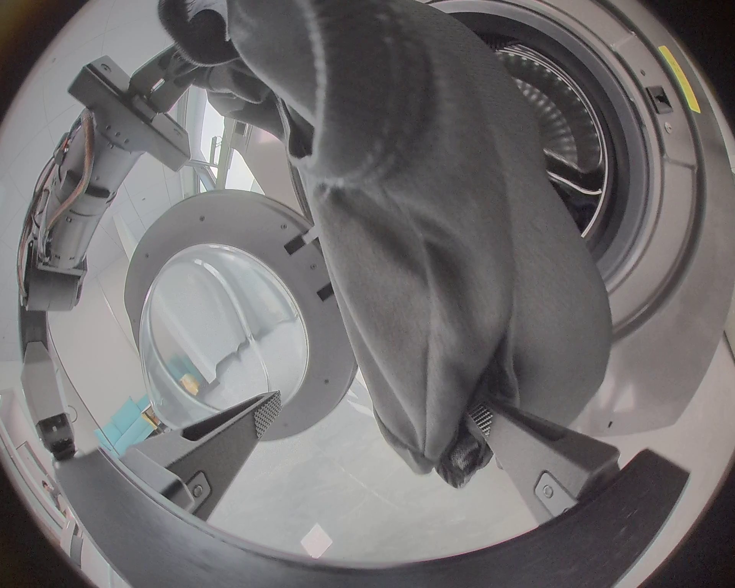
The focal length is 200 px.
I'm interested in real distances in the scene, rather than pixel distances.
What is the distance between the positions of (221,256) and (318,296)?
0.501ft

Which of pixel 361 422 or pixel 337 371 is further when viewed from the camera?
pixel 361 422

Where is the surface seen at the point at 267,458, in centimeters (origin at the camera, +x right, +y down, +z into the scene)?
(-39.6, 65.0, 58.1)

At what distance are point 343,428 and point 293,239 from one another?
0.61m

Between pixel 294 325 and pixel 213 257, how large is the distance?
0.15 metres

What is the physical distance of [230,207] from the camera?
22.9cm

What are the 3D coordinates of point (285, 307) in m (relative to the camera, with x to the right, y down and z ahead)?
(-0.115, 0.021, 0.263)

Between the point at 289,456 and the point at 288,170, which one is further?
the point at 289,456

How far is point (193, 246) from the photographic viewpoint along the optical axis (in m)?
0.23

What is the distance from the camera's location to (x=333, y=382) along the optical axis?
0.30m

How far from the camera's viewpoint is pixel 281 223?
24.6 centimetres

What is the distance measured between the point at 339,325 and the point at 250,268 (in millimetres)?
150

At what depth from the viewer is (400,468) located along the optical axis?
36.7 cm

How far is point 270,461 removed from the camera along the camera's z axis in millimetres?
560

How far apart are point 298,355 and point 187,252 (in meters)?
0.23

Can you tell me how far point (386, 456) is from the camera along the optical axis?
1.362 feet

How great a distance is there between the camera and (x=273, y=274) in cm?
25.6

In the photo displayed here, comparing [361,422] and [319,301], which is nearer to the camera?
[319,301]

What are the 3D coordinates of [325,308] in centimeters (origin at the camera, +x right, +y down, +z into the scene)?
(-6.0, 2.3, 27.5)

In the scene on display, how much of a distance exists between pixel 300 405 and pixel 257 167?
427 millimetres

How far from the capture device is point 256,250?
9.71 inches
